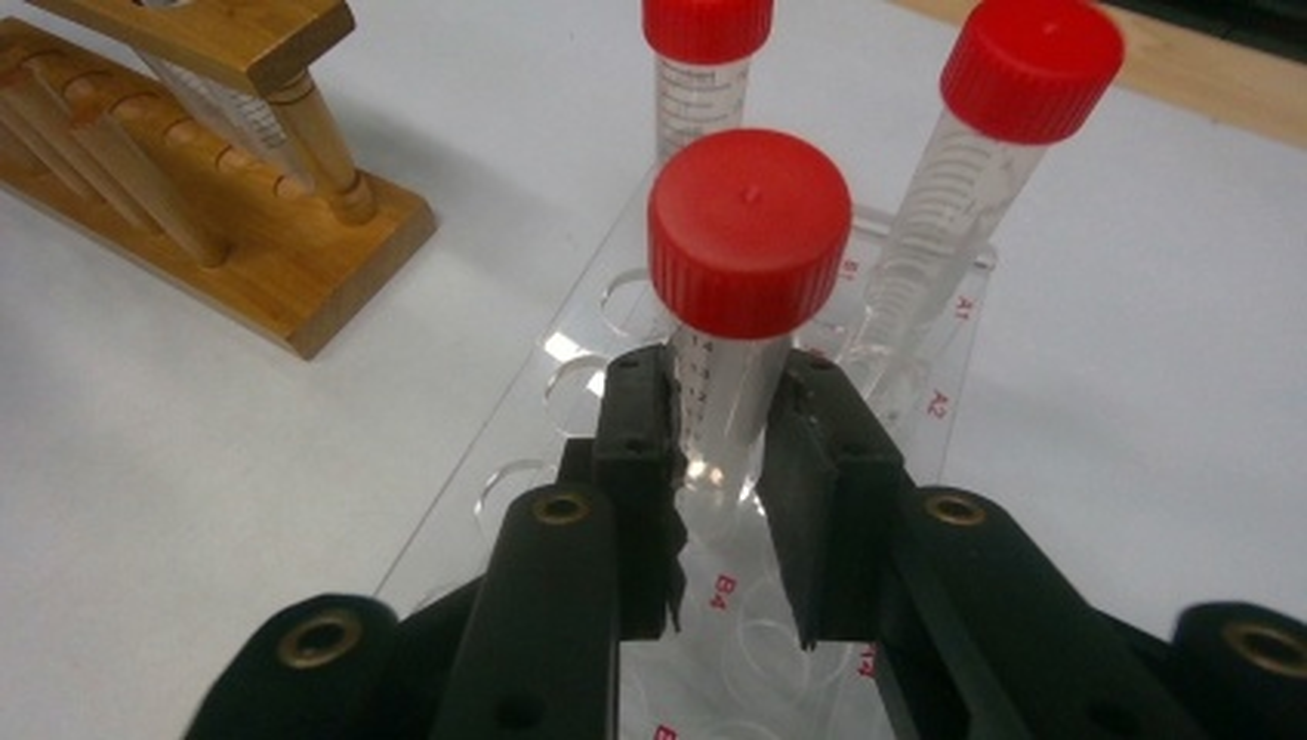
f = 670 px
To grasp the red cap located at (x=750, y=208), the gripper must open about 1.5 cm.
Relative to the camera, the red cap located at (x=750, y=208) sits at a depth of 5.4 cm.
